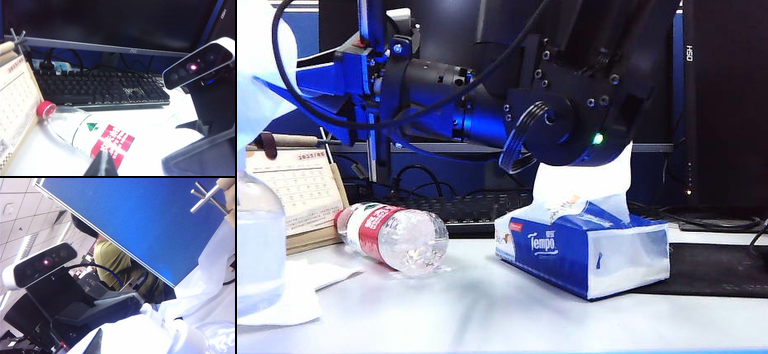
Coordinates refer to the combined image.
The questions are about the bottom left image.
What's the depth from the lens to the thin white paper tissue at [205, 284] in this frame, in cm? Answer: 34.0
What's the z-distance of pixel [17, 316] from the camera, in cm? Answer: 21.8
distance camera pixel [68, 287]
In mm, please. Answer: 192
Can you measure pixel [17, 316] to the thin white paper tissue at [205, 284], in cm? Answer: 33.2
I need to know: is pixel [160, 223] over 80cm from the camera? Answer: No.
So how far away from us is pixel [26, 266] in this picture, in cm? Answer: 16.4
